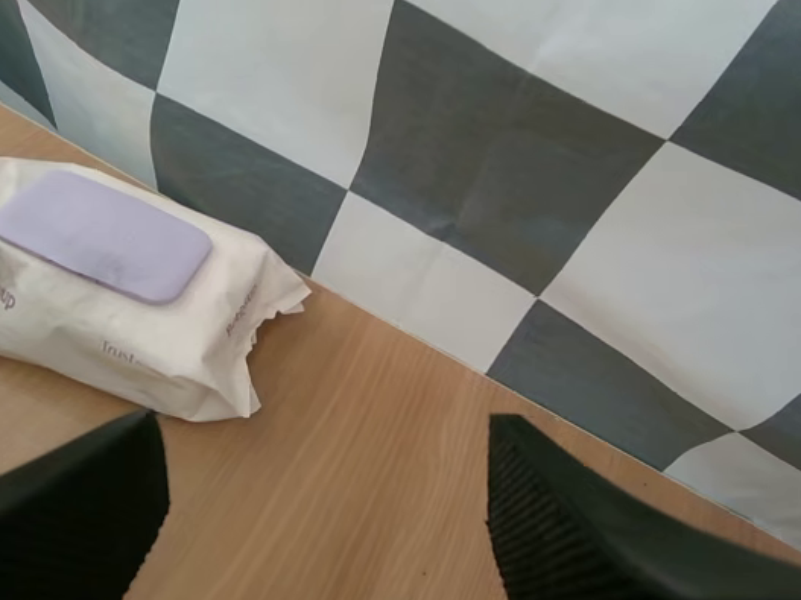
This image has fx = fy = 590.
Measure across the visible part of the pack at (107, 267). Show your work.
Physical size ≈ 12.5 cm
Edges: (71, 377), (135, 187)
Size in pixels = √((135 − 71)² + (377 − 187)²) = 200 px
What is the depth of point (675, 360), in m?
0.38
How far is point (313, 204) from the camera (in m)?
0.44
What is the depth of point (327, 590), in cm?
33.2
